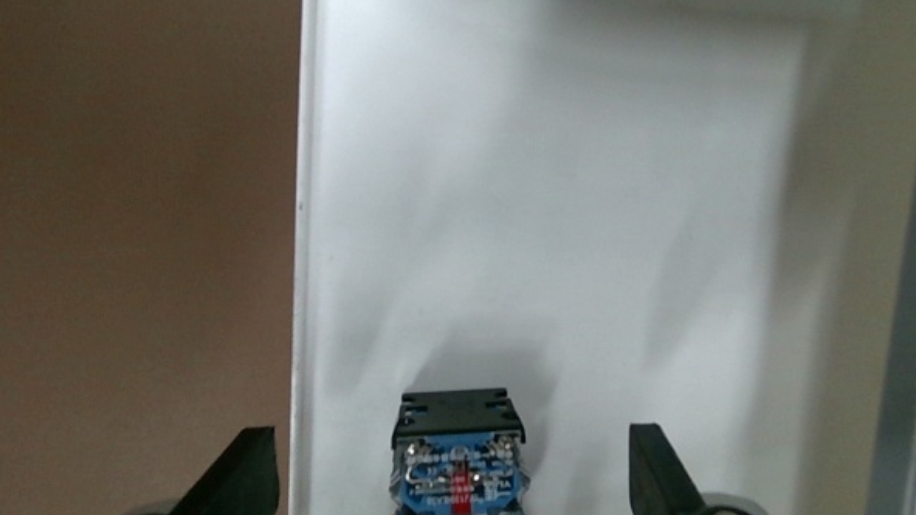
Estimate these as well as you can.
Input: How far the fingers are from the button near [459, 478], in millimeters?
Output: Roughly 12 millimeters
